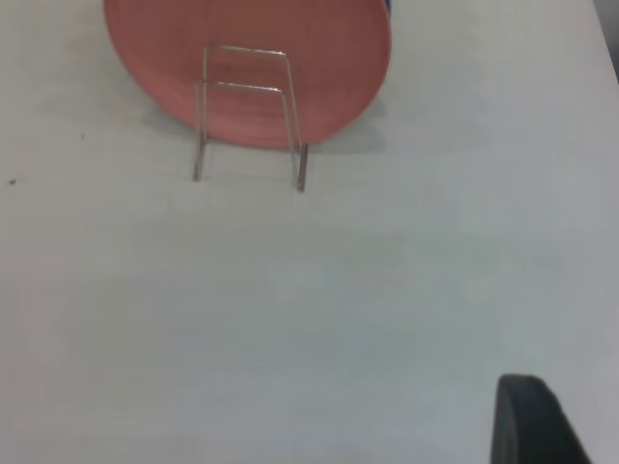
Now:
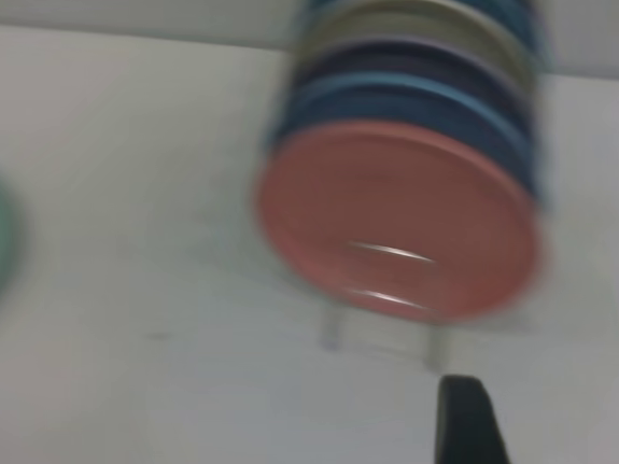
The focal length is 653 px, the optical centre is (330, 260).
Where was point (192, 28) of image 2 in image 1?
out of view
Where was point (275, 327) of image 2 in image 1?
[141, 166]
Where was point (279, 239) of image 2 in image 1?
[135, 68]
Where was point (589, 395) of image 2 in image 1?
[441, 196]
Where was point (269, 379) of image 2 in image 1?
[139, 210]
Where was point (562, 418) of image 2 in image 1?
[419, 216]
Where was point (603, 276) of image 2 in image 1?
[447, 103]
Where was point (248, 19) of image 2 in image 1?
out of view
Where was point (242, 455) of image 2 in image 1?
[117, 276]
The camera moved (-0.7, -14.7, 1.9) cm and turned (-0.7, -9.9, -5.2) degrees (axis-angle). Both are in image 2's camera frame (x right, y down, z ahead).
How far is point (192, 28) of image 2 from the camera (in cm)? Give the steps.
In image 1: out of view, so can't triangulate
Depth by eye ≈ 69.2 cm
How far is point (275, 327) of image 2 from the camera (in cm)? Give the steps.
In image 1: (141, 166)
Lens distortion: small
Without the rotation = (141, 166) rotated by (0.7, 9.9, 5.2) degrees = (267, 150)
Shift in y = 150 − 327 = -177 px
Pixels from centre = 150 − 260 = -110 px
Depth = (focal length × move down − pixels from centre × move ahead) / shift = (653 × (-14.7) − (-110) × 1.9) / (-177) = (-9599.1 − (-209)) / (-177) = -9390.1 / (-177) = 53.1 cm
